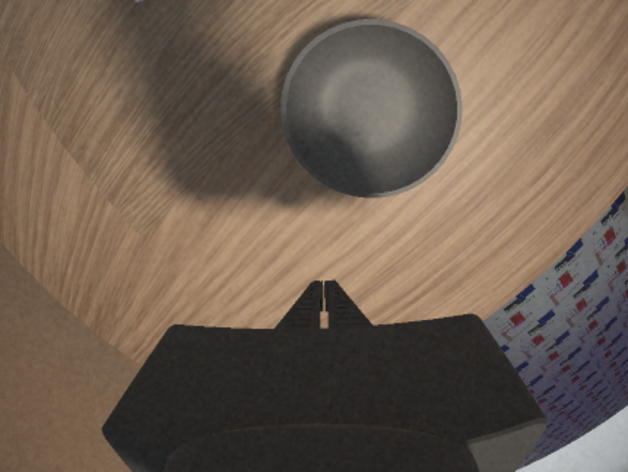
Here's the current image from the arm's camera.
Estimate how far from the lens the spot at pixel <231, 38> is. Measure in centimetres. Leave out the unit.
15.9

I'd like to know which is nearer the camera: the bowl at <371, 108> or the spot at pixel <530, 233>.
bowl at <371, 108>

What's the camera's distance to the spot at pixel <72, 287> (centimetres)? Leave out the unit.
30.5

